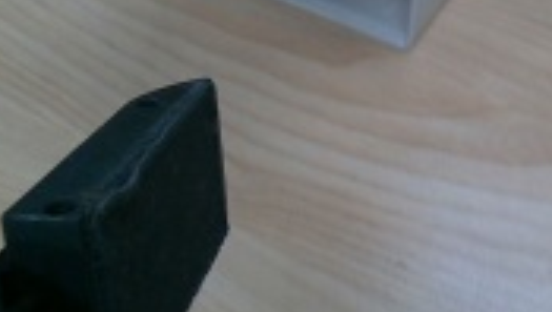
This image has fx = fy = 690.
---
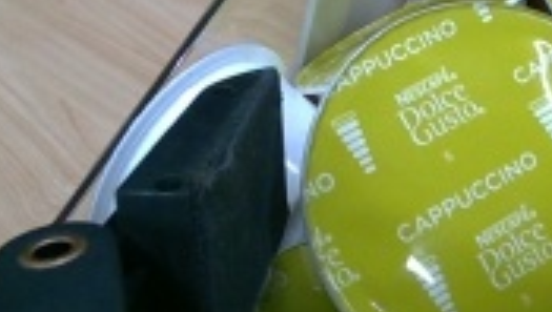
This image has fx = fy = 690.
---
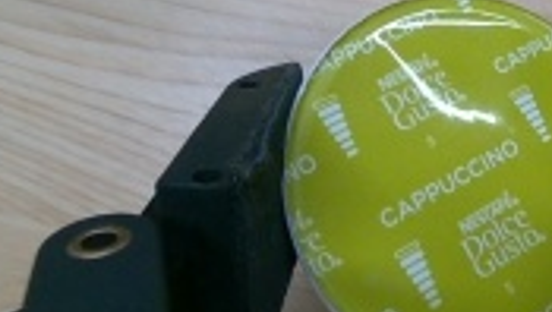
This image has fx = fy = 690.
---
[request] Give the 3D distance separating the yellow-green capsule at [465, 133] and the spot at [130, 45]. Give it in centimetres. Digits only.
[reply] 8.7
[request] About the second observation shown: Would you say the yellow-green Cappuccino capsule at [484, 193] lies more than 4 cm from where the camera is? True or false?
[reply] true
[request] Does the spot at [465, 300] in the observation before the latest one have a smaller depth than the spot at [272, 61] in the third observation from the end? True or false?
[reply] true
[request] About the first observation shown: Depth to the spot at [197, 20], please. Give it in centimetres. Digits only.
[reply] 28.4
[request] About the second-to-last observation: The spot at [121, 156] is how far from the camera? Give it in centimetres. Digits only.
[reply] 9.9
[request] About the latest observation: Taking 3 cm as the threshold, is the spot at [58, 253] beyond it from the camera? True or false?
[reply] true
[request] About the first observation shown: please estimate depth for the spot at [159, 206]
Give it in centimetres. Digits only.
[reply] 8.5
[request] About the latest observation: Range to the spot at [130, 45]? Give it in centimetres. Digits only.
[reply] 15.3
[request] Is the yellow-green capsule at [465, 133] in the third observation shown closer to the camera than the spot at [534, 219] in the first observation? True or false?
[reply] true
